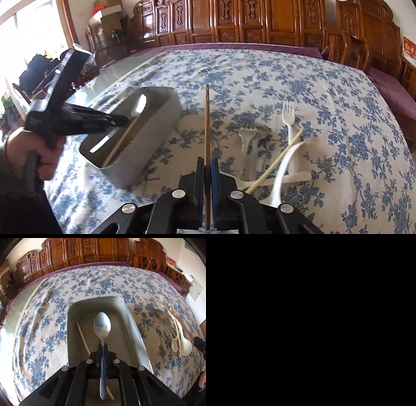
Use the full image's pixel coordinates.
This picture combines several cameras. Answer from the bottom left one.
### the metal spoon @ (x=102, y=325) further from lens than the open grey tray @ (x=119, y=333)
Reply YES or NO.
NO.

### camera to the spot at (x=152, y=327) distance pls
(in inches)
7.6 inches.

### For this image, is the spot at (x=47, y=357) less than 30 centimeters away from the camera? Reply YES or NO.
YES.

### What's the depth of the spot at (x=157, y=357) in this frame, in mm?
149 millimeters.

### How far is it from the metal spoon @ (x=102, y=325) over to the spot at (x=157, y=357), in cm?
15.5 centimeters.

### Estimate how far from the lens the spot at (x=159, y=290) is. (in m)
0.305 meters.

